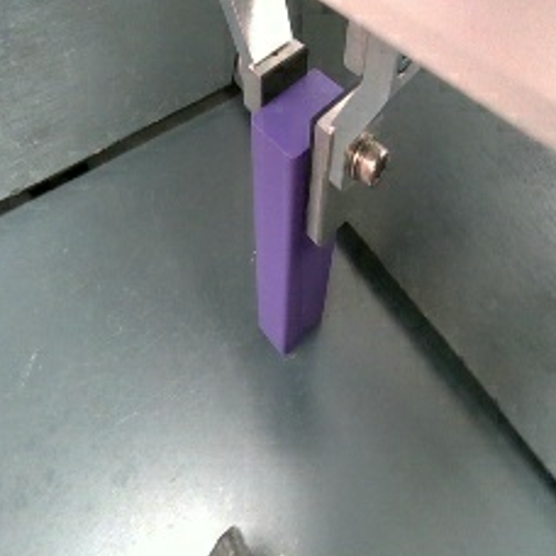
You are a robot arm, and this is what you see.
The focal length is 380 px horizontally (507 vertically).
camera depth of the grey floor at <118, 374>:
19.3 cm
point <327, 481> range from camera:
17.1 cm
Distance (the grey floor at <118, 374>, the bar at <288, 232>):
11.0 cm
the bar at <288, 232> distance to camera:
14.4 cm
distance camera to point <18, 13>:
22.8 cm
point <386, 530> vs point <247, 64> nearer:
point <247, 64>
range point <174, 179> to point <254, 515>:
16.7 cm
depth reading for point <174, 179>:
25.6 cm
